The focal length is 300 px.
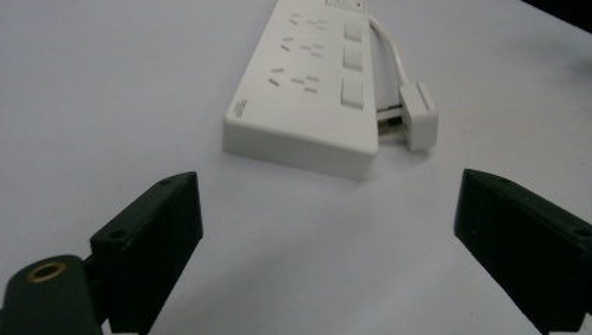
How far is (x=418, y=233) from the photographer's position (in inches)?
6.39

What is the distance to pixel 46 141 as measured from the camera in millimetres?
160

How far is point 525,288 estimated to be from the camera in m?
0.072

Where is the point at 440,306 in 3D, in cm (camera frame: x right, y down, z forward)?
(6.6, 6.4, 13.8)

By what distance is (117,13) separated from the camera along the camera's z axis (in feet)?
0.840

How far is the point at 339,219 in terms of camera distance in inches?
6.31

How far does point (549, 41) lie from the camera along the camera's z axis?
15.45 inches

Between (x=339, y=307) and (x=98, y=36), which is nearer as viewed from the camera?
(x=339, y=307)

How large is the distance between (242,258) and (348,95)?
11.5 centimetres

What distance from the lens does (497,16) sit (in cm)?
42.5

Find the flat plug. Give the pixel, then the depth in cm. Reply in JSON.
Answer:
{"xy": [418, 116], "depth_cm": 18.0}

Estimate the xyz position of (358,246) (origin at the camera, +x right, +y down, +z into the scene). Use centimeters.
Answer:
(3.1, 3.9, 15.1)

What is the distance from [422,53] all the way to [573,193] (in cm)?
17.7

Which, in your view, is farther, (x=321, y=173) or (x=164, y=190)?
(x=321, y=173)

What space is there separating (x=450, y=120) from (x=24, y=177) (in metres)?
0.271

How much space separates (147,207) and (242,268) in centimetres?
7.1

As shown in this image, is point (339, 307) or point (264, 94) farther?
point (264, 94)

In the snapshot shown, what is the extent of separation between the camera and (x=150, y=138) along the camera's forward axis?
174 mm
